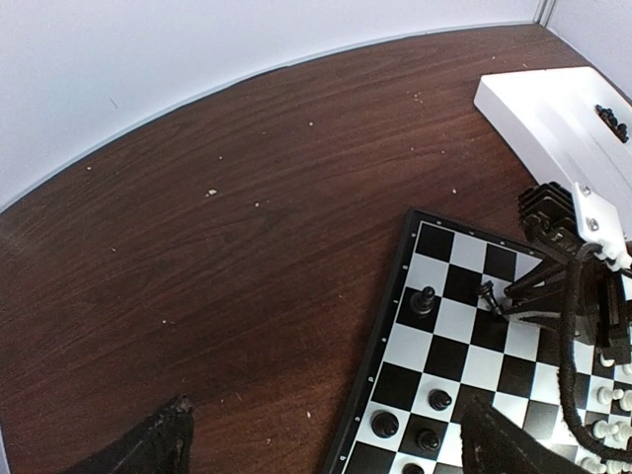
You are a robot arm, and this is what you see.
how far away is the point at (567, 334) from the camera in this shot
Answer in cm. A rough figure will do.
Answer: Depth: 10 centimetres.
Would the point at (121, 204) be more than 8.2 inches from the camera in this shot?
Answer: yes
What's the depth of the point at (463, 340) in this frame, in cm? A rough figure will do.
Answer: The point at (463, 340) sits about 24 centimetres away.
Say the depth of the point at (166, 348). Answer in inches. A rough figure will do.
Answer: The depth is 10 inches.
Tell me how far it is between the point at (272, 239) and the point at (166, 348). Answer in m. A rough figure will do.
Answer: It's about 0.14 metres.
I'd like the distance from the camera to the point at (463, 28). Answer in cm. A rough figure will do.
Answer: The depth is 49 centimetres.
